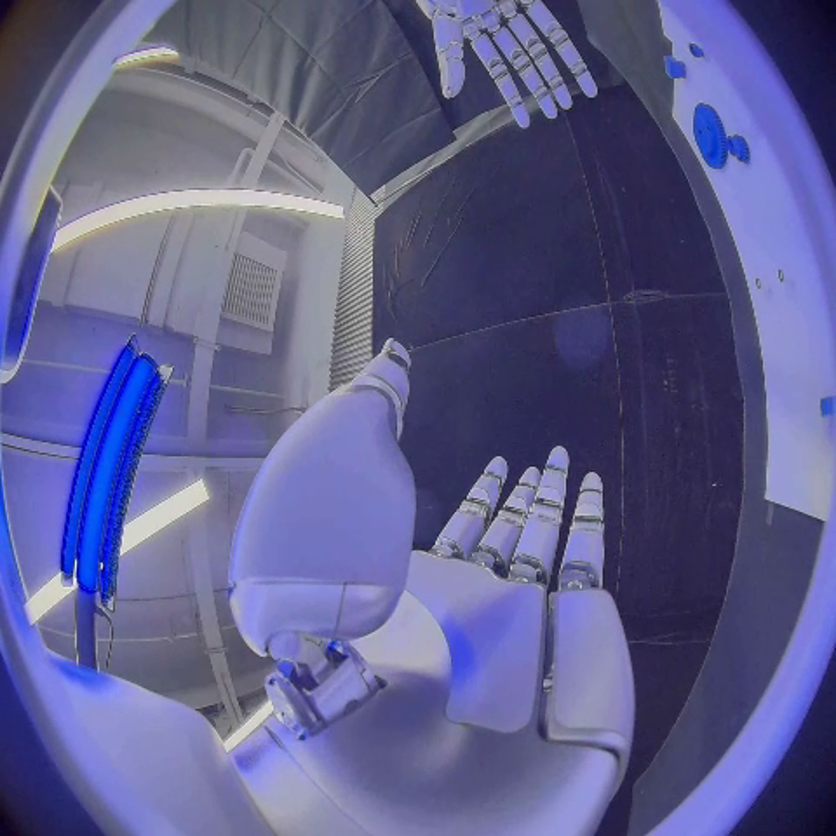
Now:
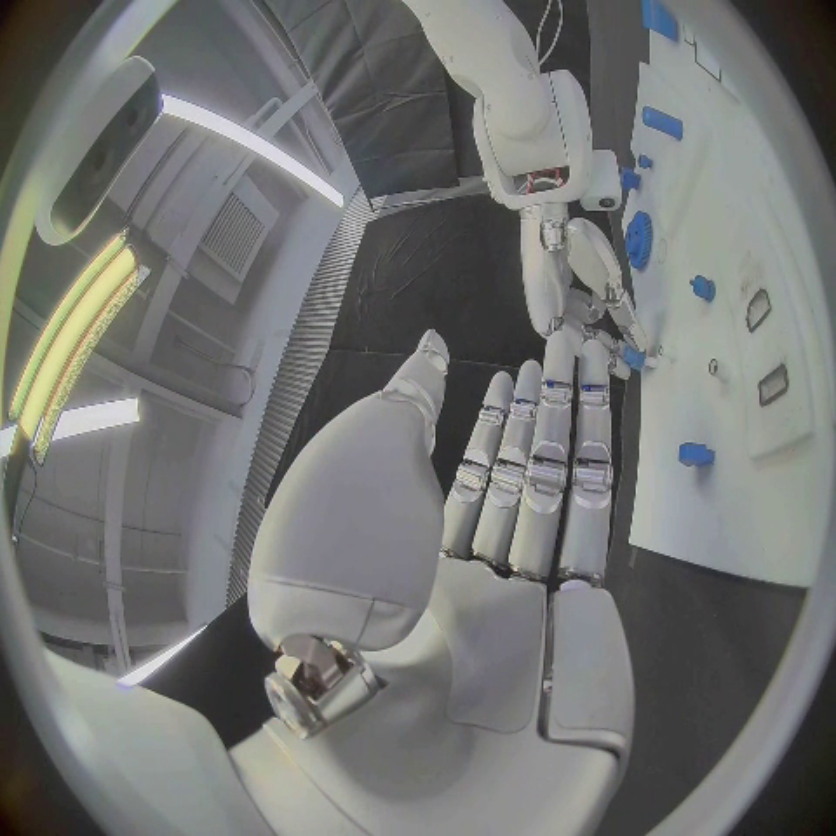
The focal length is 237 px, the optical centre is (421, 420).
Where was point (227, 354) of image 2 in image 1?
[277, 401]
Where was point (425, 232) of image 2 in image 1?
[437, 202]
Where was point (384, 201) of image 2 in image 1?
[384, 191]
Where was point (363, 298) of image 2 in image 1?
[393, 296]
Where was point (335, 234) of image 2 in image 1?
[346, 246]
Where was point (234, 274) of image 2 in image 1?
[262, 326]
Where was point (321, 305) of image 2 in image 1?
[353, 320]
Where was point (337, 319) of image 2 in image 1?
[372, 328]
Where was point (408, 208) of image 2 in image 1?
[411, 186]
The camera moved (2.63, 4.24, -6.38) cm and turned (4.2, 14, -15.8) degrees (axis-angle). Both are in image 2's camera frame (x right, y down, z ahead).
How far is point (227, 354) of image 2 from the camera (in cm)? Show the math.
In image 1: (277, 401)
Lens distortion: too large to triangulate
Depth ≈ 160.3 cm
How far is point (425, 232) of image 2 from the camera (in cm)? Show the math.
In image 1: (437, 202)
Lens distortion: too large to triangulate
Depth ≈ 105.0 cm
